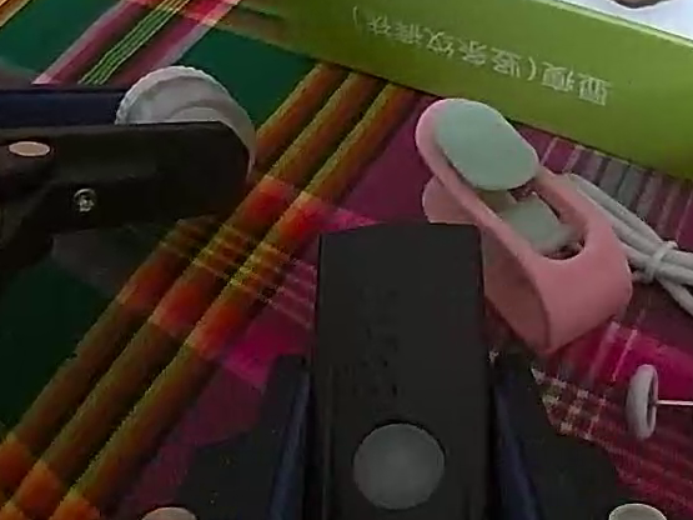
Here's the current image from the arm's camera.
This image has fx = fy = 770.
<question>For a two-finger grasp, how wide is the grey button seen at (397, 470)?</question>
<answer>~12 mm</answer>
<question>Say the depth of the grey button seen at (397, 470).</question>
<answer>~99 mm</answer>
